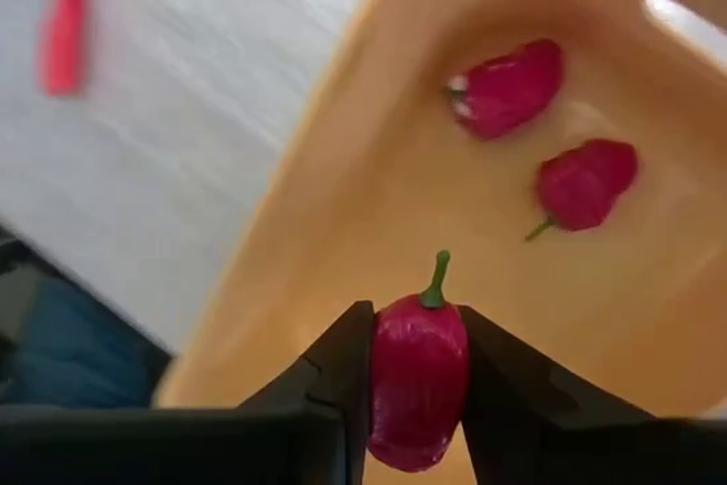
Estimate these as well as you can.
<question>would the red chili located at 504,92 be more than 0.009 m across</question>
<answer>yes</answer>
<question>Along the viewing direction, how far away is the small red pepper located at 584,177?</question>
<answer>0.151 m</answer>
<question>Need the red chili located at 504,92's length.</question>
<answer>0.038 m</answer>
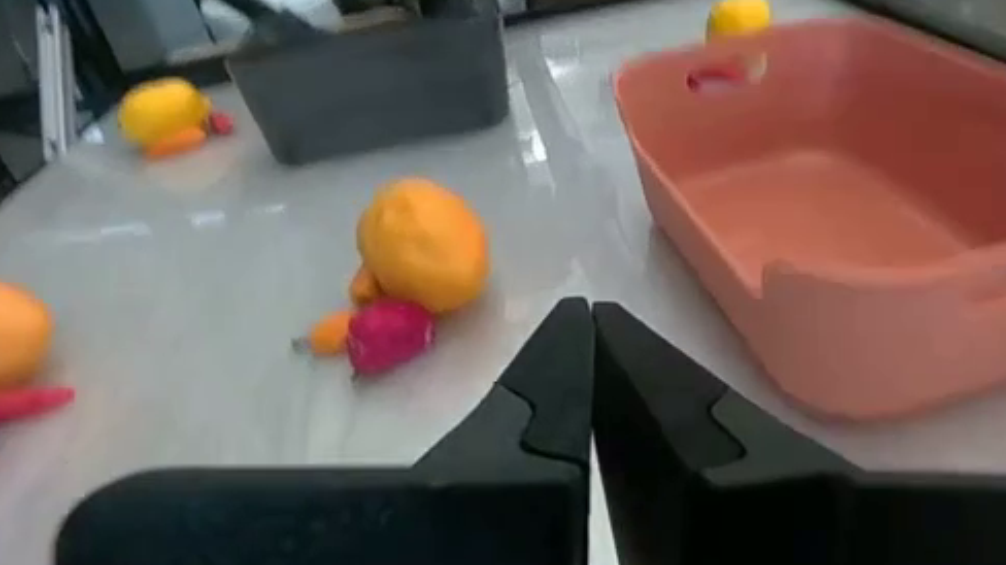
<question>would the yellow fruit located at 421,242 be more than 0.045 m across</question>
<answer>yes</answer>
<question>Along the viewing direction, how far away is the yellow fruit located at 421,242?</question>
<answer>0.305 m</answer>
